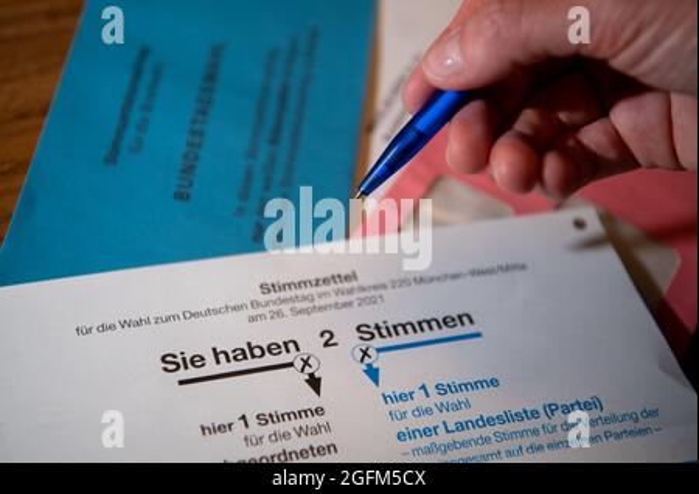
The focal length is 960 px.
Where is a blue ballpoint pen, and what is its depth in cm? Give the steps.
Position in the image: (413, 137)
Edge pixels: (354, 198), (465, 90)
Span in pixels = √((465 - 354)² + (198 - 90)²) = 155 px
True span ≈ 4.8 cm
Distance = focal length × true span / span in pixels = 960 × 4.8 / 155 = 29.7 cm
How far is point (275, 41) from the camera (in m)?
0.361
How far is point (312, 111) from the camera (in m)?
0.350
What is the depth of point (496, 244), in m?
0.320
